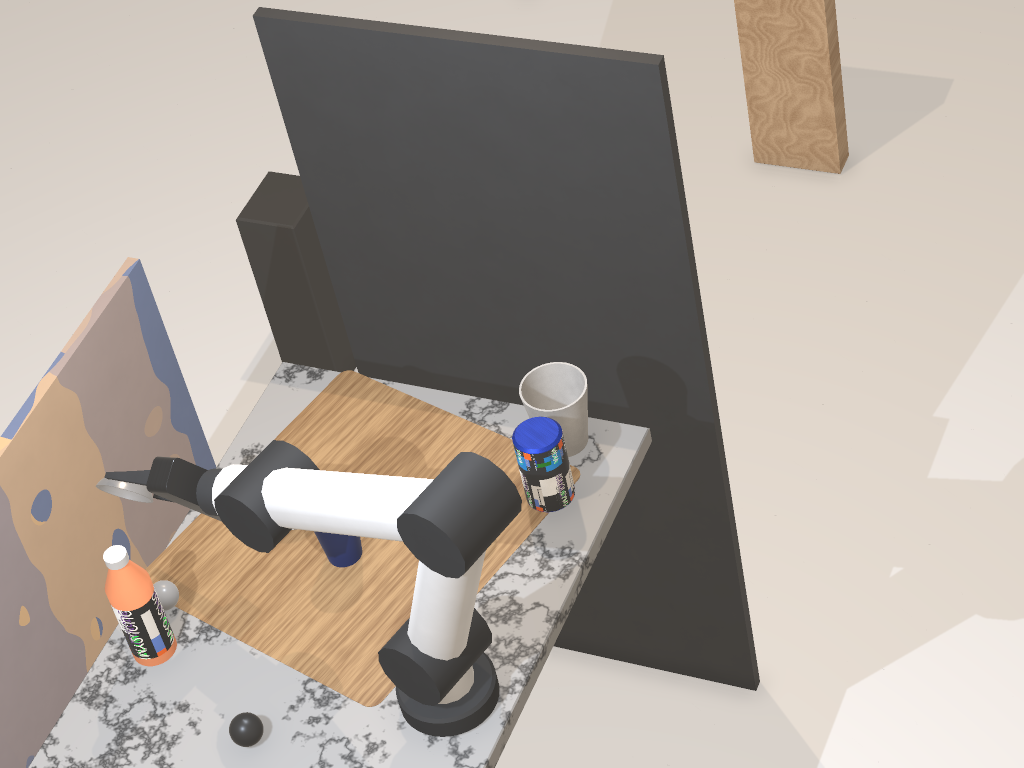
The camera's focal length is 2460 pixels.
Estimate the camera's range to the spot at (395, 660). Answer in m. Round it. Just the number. 3.0
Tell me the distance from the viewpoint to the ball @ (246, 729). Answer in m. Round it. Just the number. 3.0
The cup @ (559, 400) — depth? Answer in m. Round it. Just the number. 3.3
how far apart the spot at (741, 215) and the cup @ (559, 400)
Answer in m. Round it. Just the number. 1.6
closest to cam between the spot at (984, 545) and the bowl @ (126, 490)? bowl @ (126, 490)
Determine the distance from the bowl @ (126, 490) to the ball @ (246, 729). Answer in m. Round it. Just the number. 0.4
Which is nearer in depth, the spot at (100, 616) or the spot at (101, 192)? spot at (100, 616)
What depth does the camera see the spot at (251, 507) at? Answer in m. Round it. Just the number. 3.0
